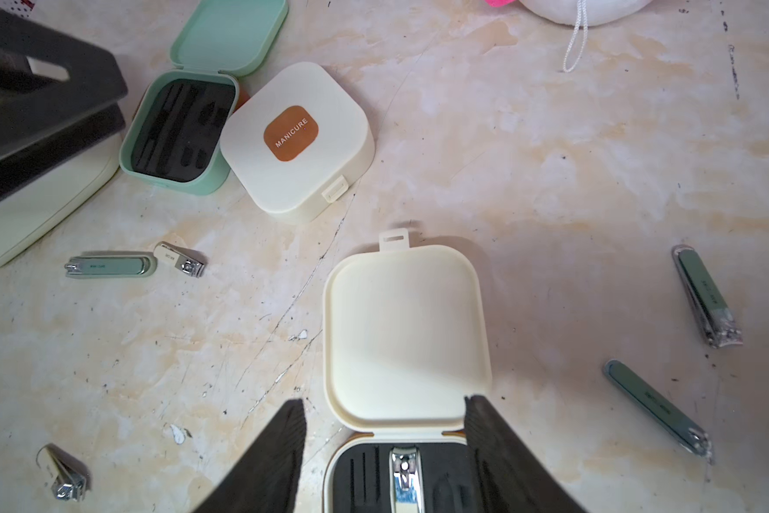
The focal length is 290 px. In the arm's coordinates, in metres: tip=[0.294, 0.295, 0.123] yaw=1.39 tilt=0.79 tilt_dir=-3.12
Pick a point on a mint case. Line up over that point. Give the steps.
Mint case: pixel (228, 34)
Going straight down, the gripper lands at: (414, 390)
Offset right in the image ≈ -0.190 m
Offset up in the image ≈ 0.332 m
Image right, in the arm's axes = (cos(yaw), sin(yaw)) = (cos(1.39), sin(1.39)) = (0.180, 0.984)
Image up, in the arm's axes = (-sin(yaw), cos(yaw)) = (-0.984, 0.180)
Move = offset right · image right + offset up · image up = -0.190 · (0.180, 0.984) + 0.332 · (-0.984, 0.180) = (-0.361, -0.127) m
New position = tip + move = (0.294, 0.295) + (-0.361, -0.127) = (-0.067, 0.168) m
Distance to move = √((-0.361)² + (-0.127)²) = 0.383 m
Lined up before the move (within 0.02 m)? 0.383 ≥ 0.02, so no
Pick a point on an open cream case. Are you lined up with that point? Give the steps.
Open cream case: pixel (407, 334)
Going straight down, the gripper lands at: (414, 390)
Offset right in the image ≈ -0.003 m
Offset up in the image ≈ 0.035 m
Image right, in the arm's axes = (cos(yaw), sin(yaw)) = (cos(1.39), sin(1.39)) = (0.180, 0.984)
Image up, in the arm's axes = (-sin(yaw), cos(yaw)) = (-0.984, 0.180)
Move = offset right · image right + offset up · image up = -0.003 · (0.180, 0.984) + 0.035 · (-0.984, 0.180) = (-0.035, 0.003) m
New position = tip + move = (0.294, 0.295) + (-0.035, 0.003) = (0.259, 0.298) m
Distance to move = √((-0.035)² + 0.003²) = 0.035 m
Lined up (within 0.02 m)? 0.035 ≥ 0.02, so no
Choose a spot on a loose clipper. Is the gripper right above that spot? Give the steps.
Loose clipper: pixel (707, 295)
Going straight down, the gripper lands at: (414, 390)
Offset right in the image ≈ 0.180 m
Offset up in the image ≈ 0.053 m
Image right, in the arm's axes = (cos(yaw), sin(yaw)) = (cos(1.39), sin(1.39)) = (0.180, 0.984)
Image up, in the arm's axes = (-sin(yaw), cos(yaw)) = (-0.984, 0.180)
Move = offset right · image right + offset up · image up = 0.180 · (0.180, 0.984) + 0.053 · (-0.984, 0.180) = (-0.020, 0.187) m
New position = tip + move = (0.294, 0.295) + (-0.020, 0.187) = (0.274, 0.482) m
Distance to move = √((-0.020)² + 0.187²) = 0.188 m
Lined up (within 0.02 m)? 0.188 ≥ 0.02, so no
